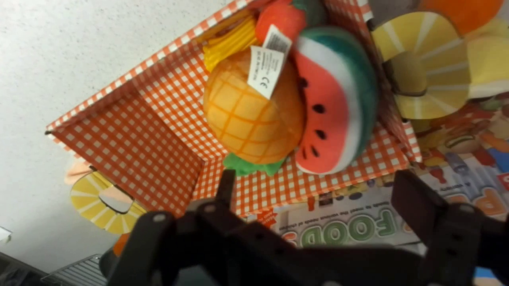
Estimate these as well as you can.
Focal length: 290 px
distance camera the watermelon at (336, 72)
18.9 cm.
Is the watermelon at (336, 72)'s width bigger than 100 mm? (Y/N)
N.
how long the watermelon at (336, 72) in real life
11.3 cm.
